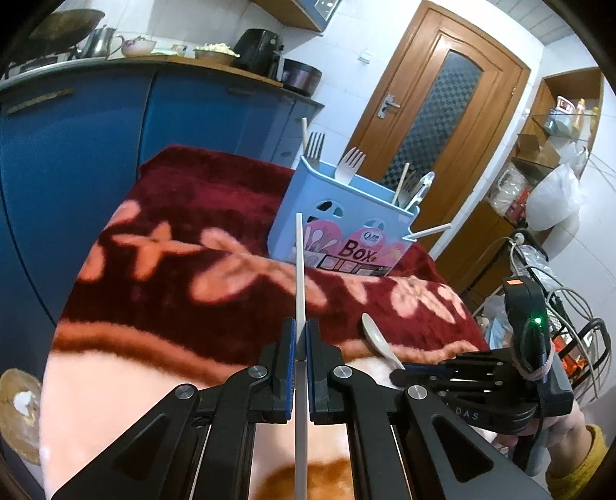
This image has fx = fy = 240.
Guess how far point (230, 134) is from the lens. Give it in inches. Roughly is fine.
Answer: 30 inches
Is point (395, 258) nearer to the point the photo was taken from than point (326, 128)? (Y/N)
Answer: Y
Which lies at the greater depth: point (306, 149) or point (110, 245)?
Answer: Point (306, 149)
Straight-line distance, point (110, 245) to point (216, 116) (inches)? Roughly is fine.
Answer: 26 inches
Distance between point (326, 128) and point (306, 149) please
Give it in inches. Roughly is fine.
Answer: 55 inches
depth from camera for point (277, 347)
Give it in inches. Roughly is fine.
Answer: 4 inches
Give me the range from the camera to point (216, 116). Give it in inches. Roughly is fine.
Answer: 25 inches
